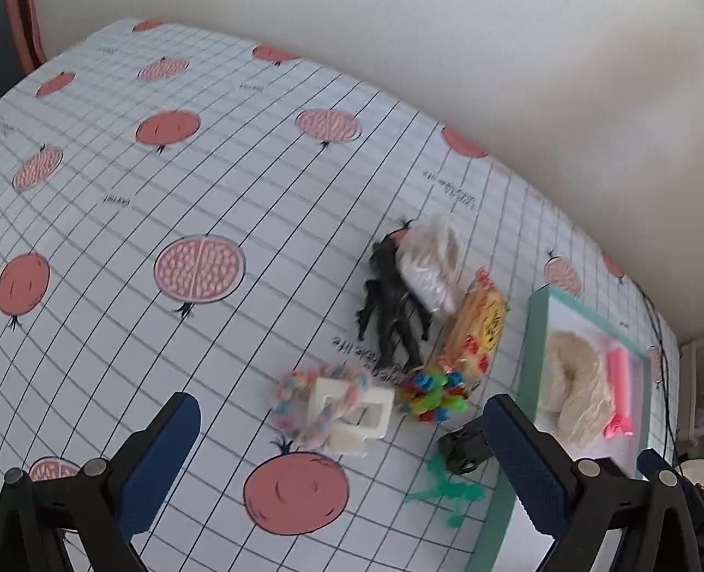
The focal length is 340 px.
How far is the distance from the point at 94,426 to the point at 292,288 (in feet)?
0.60

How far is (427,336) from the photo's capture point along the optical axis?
25.0 centimetres

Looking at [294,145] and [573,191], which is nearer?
[294,145]

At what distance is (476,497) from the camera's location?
0.22 m

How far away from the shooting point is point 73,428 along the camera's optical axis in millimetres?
160

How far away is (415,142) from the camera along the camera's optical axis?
0.36m

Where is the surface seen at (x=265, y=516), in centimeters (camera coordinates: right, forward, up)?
(-5.6, 17.7, -15.1)

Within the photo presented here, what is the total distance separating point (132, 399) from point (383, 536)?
20.2 cm

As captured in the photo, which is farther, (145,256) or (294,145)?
(294,145)

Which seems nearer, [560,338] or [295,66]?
[560,338]

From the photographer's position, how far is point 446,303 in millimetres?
247

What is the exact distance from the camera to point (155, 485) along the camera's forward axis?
2.52 inches

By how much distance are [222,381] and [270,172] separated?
0.19 m

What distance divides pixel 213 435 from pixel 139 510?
0.493 feet

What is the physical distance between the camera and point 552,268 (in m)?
0.34

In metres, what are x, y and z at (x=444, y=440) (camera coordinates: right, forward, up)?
(0.066, 0.212, -0.109)

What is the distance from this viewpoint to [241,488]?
7.15 inches

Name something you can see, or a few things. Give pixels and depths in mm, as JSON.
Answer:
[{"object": "black toy car", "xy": [463, 447], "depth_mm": 206}, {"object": "teal-rimmed tray", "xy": [529, 346], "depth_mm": 278}, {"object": "pink hair roller", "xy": [619, 390], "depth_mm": 275}, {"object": "cotton swab pack", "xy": [431, 264], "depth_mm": 225}, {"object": "pomegranate-print tablecloth", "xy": [122, 232], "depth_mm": 230}, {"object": "yellow snack packet", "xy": [474, 338], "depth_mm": 236}]
